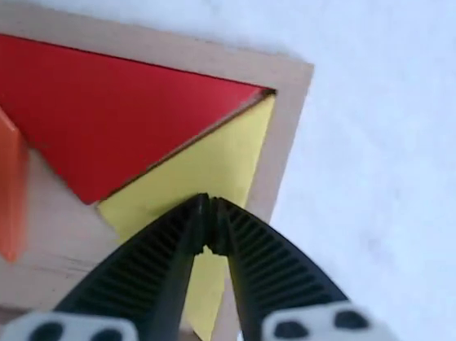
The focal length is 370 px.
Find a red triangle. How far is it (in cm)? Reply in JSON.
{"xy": [104, 116], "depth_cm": 11.1}
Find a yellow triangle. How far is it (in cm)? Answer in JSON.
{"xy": [218, 165], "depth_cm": 11.5}
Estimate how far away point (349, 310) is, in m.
0.077
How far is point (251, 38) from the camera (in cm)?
11.3
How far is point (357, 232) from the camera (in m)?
0.132
